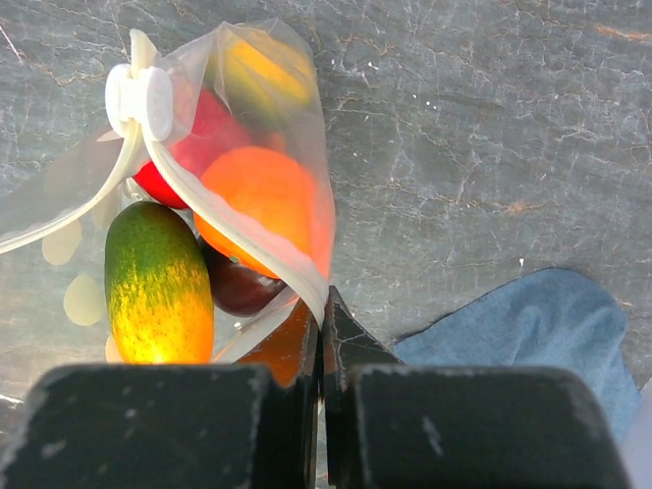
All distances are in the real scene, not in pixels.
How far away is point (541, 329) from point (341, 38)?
330 millimetres

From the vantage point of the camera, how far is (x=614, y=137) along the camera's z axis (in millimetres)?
378

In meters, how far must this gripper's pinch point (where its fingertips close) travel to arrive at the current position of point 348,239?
0.225

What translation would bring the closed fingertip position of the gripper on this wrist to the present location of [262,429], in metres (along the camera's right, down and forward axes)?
(-0.004, 0.000, -0.112)

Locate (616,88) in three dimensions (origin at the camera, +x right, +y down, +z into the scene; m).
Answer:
(0.270, -0.146, 0.365)

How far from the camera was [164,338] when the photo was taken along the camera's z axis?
0.211m

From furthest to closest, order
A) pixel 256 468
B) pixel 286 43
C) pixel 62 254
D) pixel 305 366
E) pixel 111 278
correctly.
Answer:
pixel 62 254 → pixel 286 43 → pixel 111 278 → pixel 305 366 → pixel 256 468

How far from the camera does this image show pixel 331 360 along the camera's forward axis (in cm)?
8.3

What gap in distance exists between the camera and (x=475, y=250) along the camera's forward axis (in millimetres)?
390

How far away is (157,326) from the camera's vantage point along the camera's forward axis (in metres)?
0.210

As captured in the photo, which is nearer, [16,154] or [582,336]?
[16,154]

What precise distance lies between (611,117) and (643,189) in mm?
85

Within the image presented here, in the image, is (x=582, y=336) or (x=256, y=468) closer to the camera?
(x=256, y=468)

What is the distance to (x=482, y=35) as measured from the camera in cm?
33.8

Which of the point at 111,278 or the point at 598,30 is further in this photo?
the point at 598,30

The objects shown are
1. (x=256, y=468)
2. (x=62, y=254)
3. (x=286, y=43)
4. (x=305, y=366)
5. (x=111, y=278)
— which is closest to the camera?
(x=256, y=468)

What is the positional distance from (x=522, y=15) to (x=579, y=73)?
7.7cm

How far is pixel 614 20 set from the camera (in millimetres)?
349

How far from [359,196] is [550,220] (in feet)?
0.645

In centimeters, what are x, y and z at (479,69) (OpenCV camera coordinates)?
(13.4, -15.4, 34.6)

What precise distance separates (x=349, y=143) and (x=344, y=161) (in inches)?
0.64

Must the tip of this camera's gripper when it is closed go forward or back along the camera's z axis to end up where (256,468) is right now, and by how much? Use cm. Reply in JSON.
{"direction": "back", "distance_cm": 11.5}

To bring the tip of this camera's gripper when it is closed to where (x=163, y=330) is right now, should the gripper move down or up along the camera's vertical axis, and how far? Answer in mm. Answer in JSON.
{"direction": "down", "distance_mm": 28}

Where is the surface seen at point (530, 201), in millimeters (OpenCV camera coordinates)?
(199, -43, 384)

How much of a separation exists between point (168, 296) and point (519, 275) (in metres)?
0.340

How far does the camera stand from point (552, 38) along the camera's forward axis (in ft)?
1.136

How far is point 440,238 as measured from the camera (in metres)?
0.383
